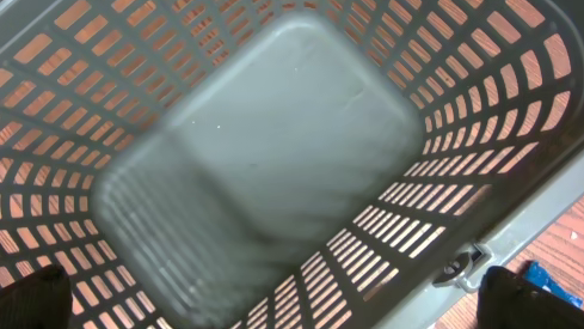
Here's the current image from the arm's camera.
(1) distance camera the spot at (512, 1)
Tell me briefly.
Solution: Roughly 234 mm from the viewpoint.
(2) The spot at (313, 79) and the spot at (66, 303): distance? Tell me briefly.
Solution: approx 393 mm
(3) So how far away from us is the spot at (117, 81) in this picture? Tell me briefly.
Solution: About 320 mm from the camera.
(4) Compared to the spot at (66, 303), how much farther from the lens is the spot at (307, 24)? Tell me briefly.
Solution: Approximately 364 mm.
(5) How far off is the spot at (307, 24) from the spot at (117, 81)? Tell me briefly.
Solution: Roughly 233 mm in a straight line.
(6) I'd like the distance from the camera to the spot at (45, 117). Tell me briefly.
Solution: Looks like 294 mm.
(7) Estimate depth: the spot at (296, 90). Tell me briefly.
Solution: Roughly 451 mm.
